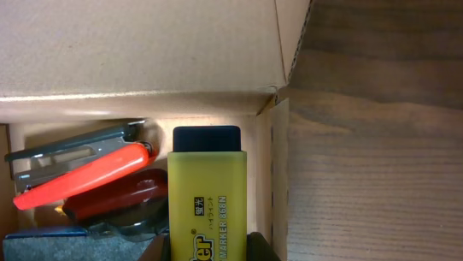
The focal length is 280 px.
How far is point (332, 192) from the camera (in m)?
0.186
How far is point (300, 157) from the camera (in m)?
0.186
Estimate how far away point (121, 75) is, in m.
0.097
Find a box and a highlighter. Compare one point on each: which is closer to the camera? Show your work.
Box: at (62, 67), depth ≈ 10.3 cm
Highlighter: at (207, 158), depth ≈ 8.2 cm
Compare the depths: 8.2 < 10.3
Answer: highlighter
